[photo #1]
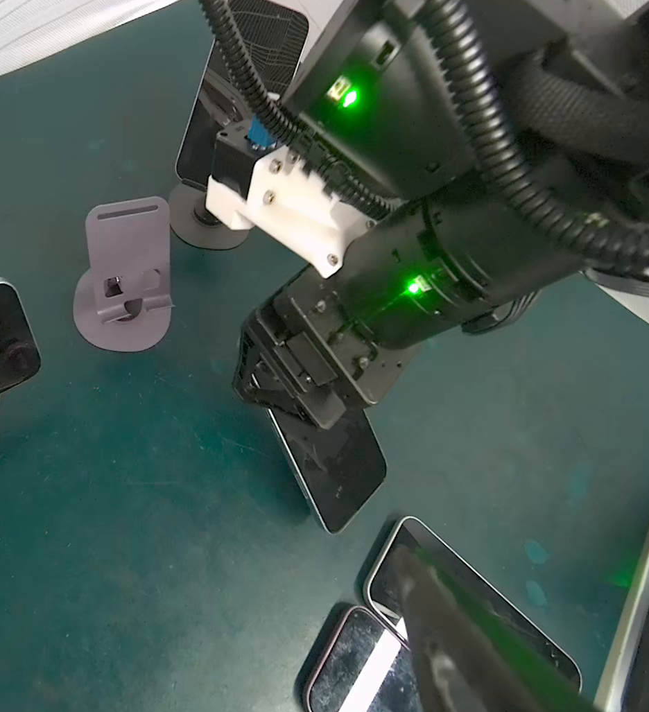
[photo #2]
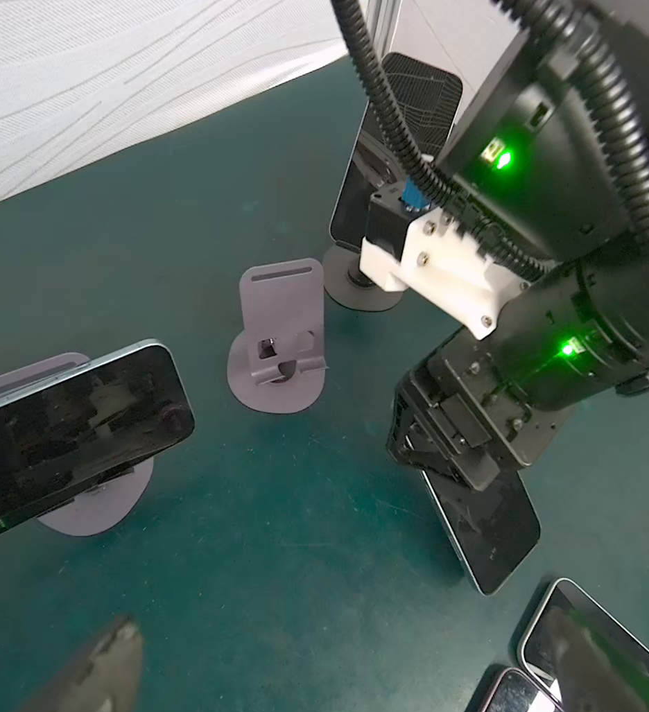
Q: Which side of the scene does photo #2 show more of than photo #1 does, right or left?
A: left
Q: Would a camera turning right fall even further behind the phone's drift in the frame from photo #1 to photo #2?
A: no
